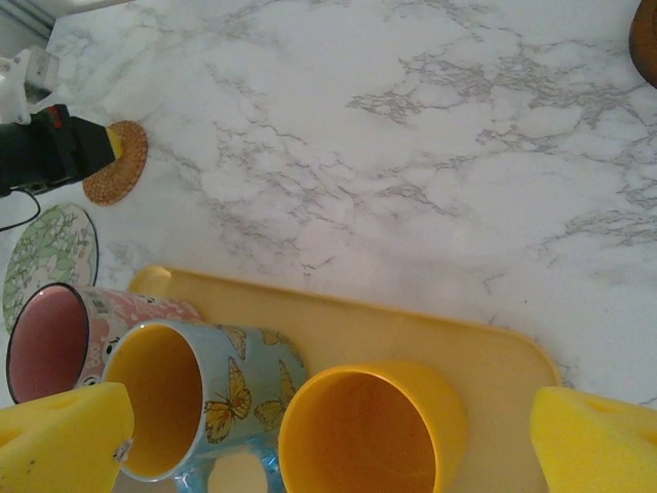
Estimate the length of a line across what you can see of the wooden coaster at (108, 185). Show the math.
True size ≈ 10.5 cm
Edges: (99, 205), (137, 124)
Size in pixels = √((137 − 99)² + (205 − 124)²) = 89 px
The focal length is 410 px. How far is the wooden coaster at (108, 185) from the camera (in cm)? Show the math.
Depth = focal length × true size / size in pixels = 410 × 10.5 / 89 = 48.4 cm
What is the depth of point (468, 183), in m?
0.291
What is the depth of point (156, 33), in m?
0.503
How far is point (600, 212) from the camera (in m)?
0.251
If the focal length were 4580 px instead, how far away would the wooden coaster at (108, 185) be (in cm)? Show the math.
Depth = focal length × true size / size in pixels = 4580 × 10.5 / 89 = 540.3 cm
